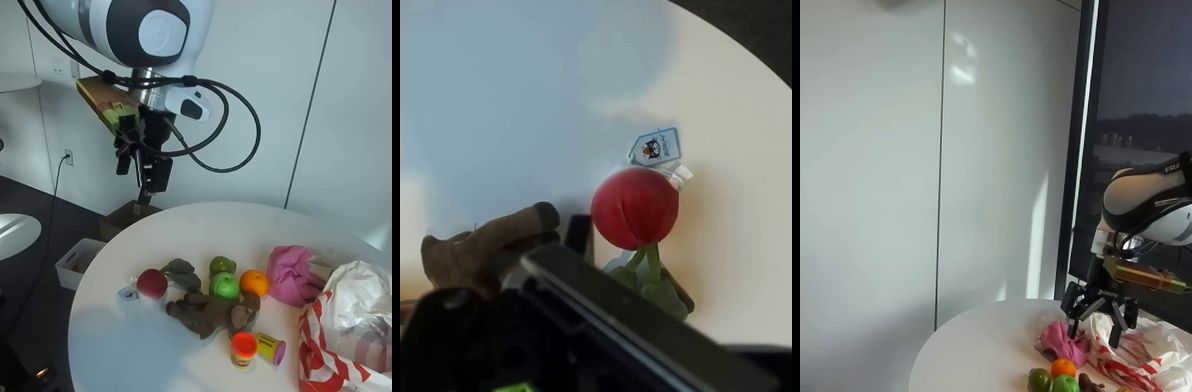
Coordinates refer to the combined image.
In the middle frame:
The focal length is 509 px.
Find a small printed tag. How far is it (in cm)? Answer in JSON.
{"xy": [655, 147], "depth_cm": 50.0}
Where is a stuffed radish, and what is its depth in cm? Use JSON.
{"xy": [635, 206], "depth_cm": 43.1}
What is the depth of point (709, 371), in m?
0.078
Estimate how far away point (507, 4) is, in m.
0.449
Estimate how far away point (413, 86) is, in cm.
44.6
